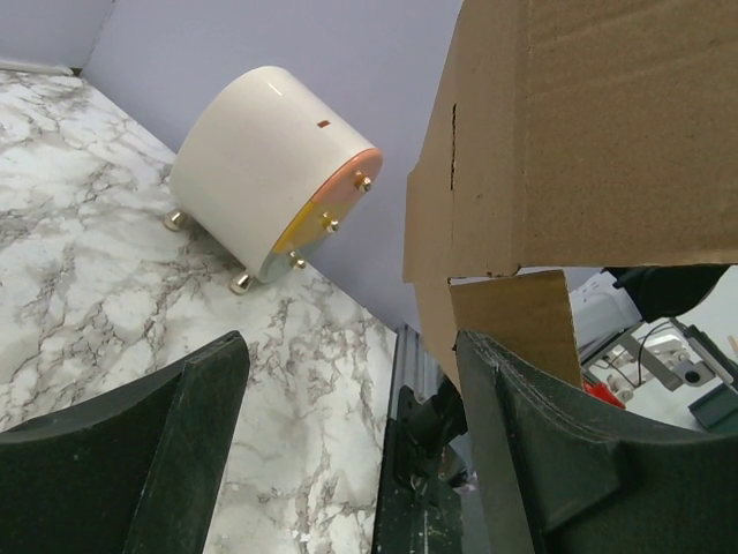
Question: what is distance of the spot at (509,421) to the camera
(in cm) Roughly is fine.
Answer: 10

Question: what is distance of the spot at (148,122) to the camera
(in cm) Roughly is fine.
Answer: 81

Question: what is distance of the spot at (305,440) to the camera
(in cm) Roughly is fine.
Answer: 49

